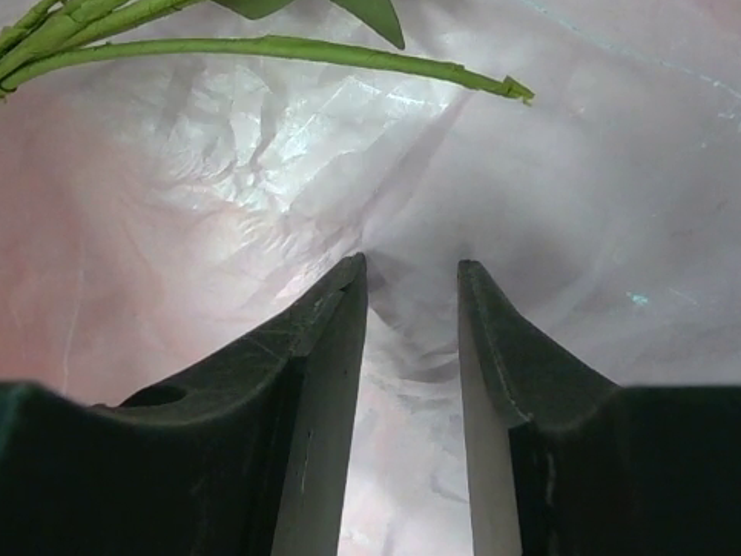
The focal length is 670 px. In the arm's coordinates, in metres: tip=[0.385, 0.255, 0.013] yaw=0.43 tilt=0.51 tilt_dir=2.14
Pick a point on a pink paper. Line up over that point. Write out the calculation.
Pink paper: pixel (148, 198)
Where the gripper would land: (409, 267)
Error right in the picture: about -0.058 m
Error up in the picture: about 0.017 m
Picture right, in the arm's axes = (cos(yaw), sin(yaw)) = (cos(0.43), sin(0.43)) = (0.909, 0.417)
Picture up, in the arm's axes = (-sin(yaw), cos(yaw)) = (-0.417, 0.909)
Move = error right * picture right + error up * picture up = -0.058 * (0.909, 0.417) + 0.017 * (-0.417, 0.909) = (-0.060, -0.009) m
Target = tip + move = (0.385, 0.255) + (-0.060, -0.009) = (0.325, 0.246) m
Length of the move = sqrt((-0.060)^2 + (-0.009)^2) = 0.061 m
Lined up before the move (within 0.02 m)? 0.061 >= 0.02, so no
